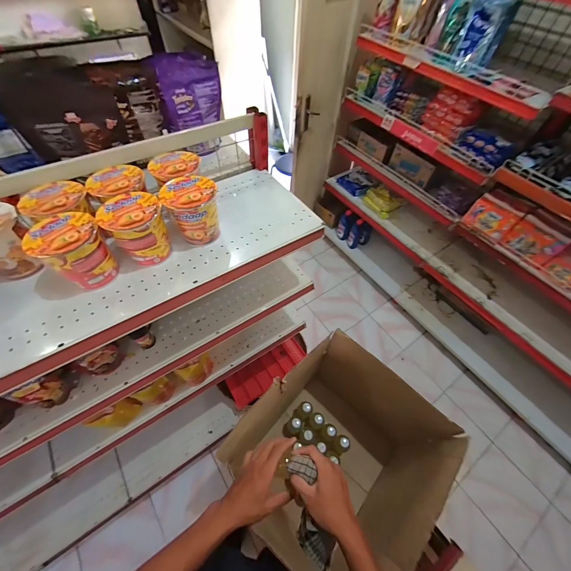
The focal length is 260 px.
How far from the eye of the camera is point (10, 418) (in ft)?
1.920

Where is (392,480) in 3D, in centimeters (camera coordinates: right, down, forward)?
(30.1, 55.1, 73.6)

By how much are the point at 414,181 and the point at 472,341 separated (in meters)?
1.081

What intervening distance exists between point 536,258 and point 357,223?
3.110ft

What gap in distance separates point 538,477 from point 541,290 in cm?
89.8

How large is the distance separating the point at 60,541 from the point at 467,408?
1.868 metres

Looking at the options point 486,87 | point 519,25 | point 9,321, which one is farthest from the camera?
point 519,25

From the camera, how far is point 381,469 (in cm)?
87.0

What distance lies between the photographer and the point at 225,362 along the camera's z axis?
96.9 cm

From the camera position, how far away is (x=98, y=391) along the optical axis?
2.080 ft

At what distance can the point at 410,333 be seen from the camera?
165.0cm

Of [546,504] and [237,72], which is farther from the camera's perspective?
[237,72]

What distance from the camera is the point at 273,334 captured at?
1.034 metres

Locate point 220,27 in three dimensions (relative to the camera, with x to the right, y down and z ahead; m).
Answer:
(-0.446, -1.774, 1.845)

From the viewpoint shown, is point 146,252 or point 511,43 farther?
point 511,43

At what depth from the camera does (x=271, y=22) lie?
2.046 m

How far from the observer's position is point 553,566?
105.5cm

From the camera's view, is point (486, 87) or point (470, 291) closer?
point (486, 87)

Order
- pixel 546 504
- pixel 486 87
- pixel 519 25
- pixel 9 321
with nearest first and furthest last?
pixel 9 321 → pixel 486 87 → pixel 519 25 → pixel 546 504

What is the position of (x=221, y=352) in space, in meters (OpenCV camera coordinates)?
(-0.234, 0.249, 0.979)

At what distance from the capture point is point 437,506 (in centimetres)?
50.9

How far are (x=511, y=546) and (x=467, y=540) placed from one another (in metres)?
0.182

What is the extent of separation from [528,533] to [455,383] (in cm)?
63.7
